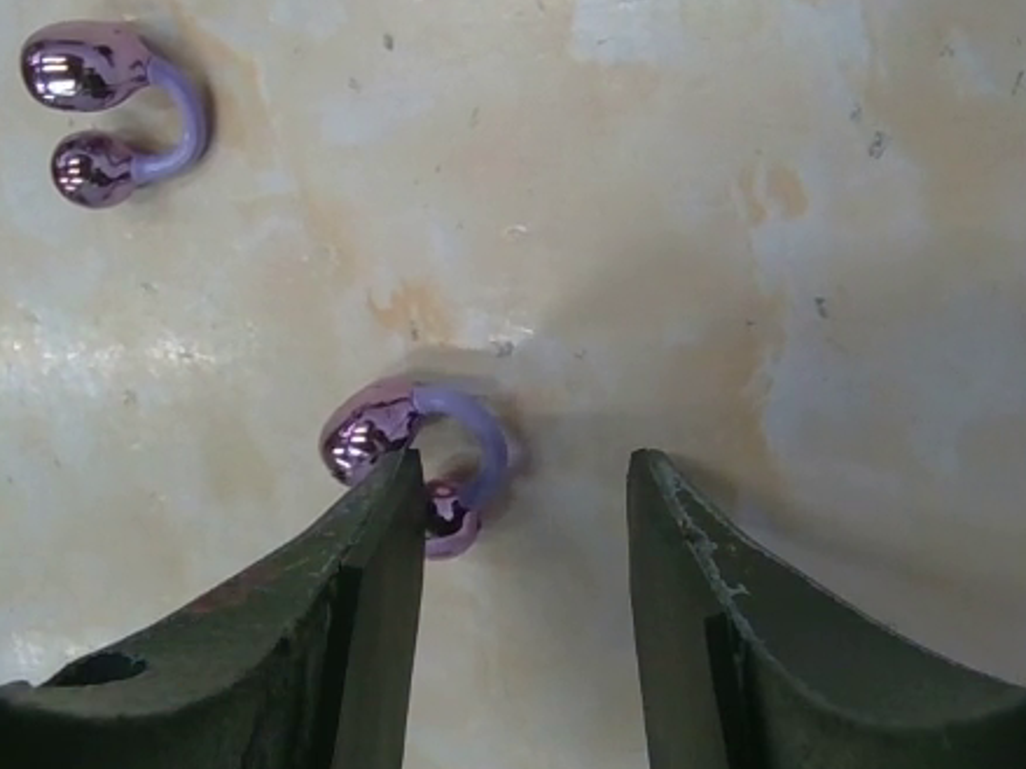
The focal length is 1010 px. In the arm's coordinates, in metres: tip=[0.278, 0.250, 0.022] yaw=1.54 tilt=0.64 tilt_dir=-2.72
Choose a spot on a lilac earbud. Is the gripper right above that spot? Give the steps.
Lilac earbud: pixel (94, 64)
Spot straight below the gripper: (543, 456)
Gap right in the picture ≈ -0.067 m
Gap up in the picture ≈ 0.057 m
Picture right, in the arm's axes = (cos(yaw), sin(yaw)) = (cos(1.54), sin(1.54)) = (0.031, 1.000)
Picture up, in the arm's axes = (-sin(yaw), cos(yaw)) = (-1.000, 0.031)
Move = gap right · picture right + gap up · picture up = -0.067 · (0.031, 1.000) + 0.057 · (-1.000, 0.031) = (-0.059, -0.065) m
Target = tip + move = (0.278, 0.250) + (-0.059, -0.065) = (0.219, 0.185) m
Length of the move = √((-0.059)² + (-0.065)²) = 0.088 m
Lined up (within 0.02 m)? 0.088 ≥ 0.02, so no
